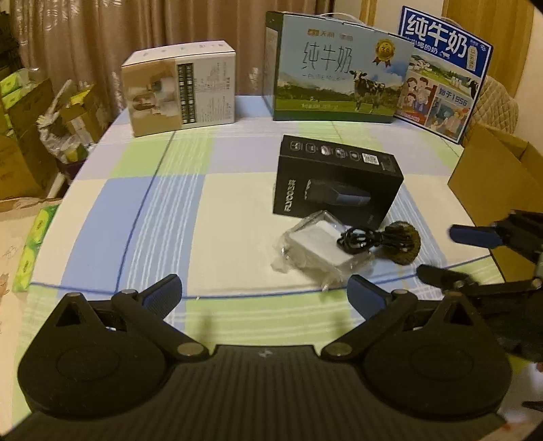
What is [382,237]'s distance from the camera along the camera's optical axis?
0.227 metres

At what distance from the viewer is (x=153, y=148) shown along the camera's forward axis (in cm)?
36.8

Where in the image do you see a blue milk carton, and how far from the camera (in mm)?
(445,75), 393 mm

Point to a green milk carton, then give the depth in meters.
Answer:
(339,68), 0.385 meters

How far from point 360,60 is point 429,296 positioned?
0.401 meters

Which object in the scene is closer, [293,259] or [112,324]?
[112,324]

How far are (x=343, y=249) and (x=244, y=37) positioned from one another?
4.345 feet

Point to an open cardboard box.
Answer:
(492,180)

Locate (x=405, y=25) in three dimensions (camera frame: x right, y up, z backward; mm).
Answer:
(302, 410, -365)

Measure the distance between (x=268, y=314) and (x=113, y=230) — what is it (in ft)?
0.643

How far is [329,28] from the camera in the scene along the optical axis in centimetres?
32.6

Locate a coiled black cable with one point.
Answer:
(356, 237)

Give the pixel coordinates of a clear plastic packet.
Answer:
(316, 251)

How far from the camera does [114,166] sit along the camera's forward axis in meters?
0.334

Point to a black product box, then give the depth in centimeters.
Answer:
(336, 183), 24.3 centimeters

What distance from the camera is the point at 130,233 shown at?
0.255m

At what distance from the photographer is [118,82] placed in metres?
1.103

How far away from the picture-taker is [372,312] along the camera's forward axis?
0.344 feet

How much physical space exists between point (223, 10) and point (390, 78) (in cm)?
104.2

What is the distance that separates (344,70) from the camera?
1.275 feet

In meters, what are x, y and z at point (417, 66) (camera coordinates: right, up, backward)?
(0.339, 0.332, -0.418)

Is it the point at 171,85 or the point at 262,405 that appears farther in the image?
the point at 171,85

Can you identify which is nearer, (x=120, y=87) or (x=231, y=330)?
(x=231, y=330)
